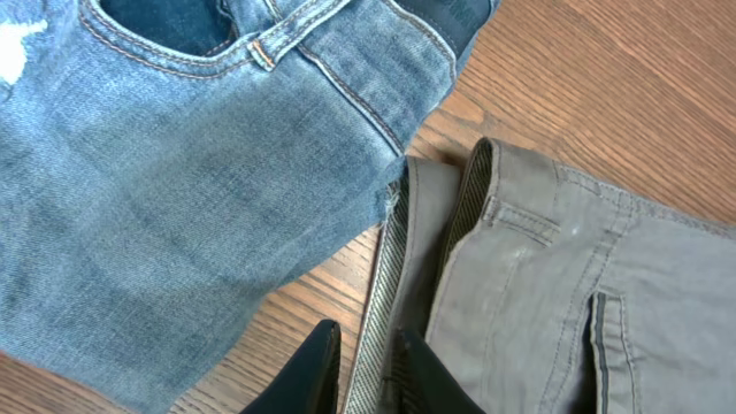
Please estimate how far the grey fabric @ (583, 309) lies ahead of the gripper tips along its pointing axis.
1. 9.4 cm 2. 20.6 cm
1
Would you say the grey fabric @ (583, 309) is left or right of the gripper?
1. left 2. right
2
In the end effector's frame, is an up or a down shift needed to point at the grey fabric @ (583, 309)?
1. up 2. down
2
